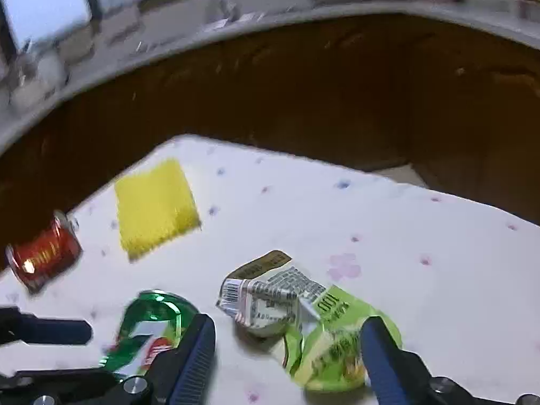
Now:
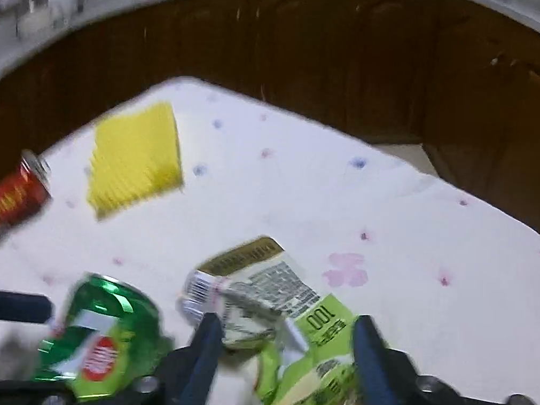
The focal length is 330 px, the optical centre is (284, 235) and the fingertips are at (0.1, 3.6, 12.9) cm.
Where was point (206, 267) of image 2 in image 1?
[234, 275]
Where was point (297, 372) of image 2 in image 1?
[315, 336]
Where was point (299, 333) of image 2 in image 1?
[312, 309]
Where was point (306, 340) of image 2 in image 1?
[318, 314]
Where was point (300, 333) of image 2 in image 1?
[313, 309]
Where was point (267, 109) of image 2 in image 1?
[261, 153]
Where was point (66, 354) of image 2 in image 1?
[125, 360]
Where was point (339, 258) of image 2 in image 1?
[337, 258]
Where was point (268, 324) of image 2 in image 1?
[287, 309]
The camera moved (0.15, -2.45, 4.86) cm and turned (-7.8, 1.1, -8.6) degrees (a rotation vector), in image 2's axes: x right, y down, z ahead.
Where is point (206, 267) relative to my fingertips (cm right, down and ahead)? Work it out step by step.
Match in image 1: (234, 275)
Lens distortion: small
Without the rotation = (234, 275) rotated by (7.8, -1.1, 8.6) degrees = (226, 222)
Shift in y = 222 - 267 = -45 px
Pixels from centre = 222 - 235 = -13 px
Depth = (focal length * move down - pixels from centre * move ahead) / shift = (330 * (-2.45) - (-13) * 4.86) / (-45) = (-808.5 - (-63.18)) / (-45) = -745.32 / (-45) = 16.6 cm
Right of the camera = (x - centre x) * depth / focal length = (206 - 284) * 16.6 / 330 = -3.9 cm
Down from the camera = (y - centre y) * depth / focal length = (267 - 235) * 16.6 / 330 = 1.6 cm
Offset = (right, down, depth) - fingertips = (-3.9, 1.6, 16.6) - (0.1, 3.6, 12.9) = (-4.0, -2.0, 3.7) cm
If I closed now, would that point be between the fingertips? no
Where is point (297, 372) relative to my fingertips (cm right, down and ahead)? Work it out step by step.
Match in image 1: (315, 336)
Lens distortion: small
Without the rotation = (315, 336) rotated by (7.8, -1.1, 8.6) degrees = (296, 291)
Shift in y = 291 - 372 = -81 px
Pixels from centre = 291 - 235 = 56 px
Depth = (focal length * move down - pixels from centre * move ahead) / shift = (330 * (-2.45) - 56 * 4.86) / (-81) = (-808.5 - 272.16) / (-81) = -1080.66 / (-81) = 13.3 cm
Right of the camera ~ 0.6 cm
Down from the camera ~ 5.9 cm
Offset = (right, down, depth) - fingertips = (0.6, 5.9, 13.3) - (0.1, 3.6, 12.9) = (0.5, 2.3, 0.4) cm
If I closed now, would that point be between the fingertips? no
